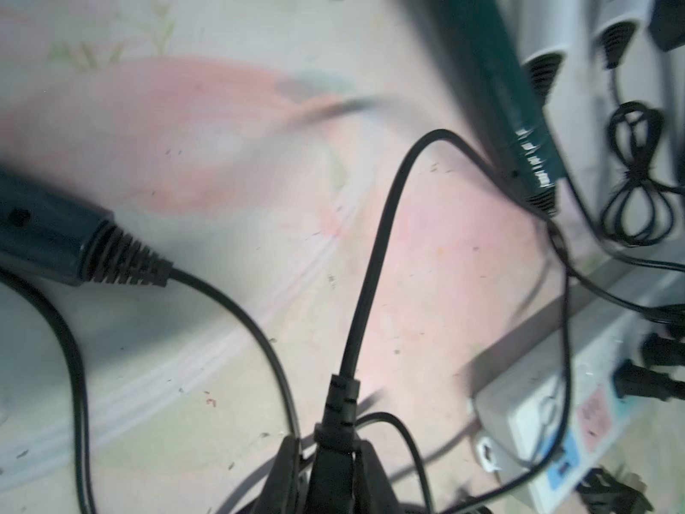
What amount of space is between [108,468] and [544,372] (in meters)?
0.26

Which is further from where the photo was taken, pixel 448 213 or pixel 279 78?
pixel 448 213

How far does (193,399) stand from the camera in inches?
5.12

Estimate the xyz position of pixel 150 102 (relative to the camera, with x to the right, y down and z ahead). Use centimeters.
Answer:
(-8.9, -6.6, 12.9)

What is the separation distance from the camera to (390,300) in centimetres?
17.9

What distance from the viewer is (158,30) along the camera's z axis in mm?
132

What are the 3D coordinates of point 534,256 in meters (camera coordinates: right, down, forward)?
(0.146, 0.000, 0.235)

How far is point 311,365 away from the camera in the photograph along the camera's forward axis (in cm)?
15.5

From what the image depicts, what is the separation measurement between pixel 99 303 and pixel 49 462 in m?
0.06

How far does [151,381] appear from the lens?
12.3 cm

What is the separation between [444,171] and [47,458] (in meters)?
0.25

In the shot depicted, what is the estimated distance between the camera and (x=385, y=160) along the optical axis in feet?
0.59

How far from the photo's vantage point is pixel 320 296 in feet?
0.52

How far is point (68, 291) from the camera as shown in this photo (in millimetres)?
112

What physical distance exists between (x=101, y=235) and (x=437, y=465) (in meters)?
0.22

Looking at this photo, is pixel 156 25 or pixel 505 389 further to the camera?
pixel 505 389

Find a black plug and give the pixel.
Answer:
[338, 419]
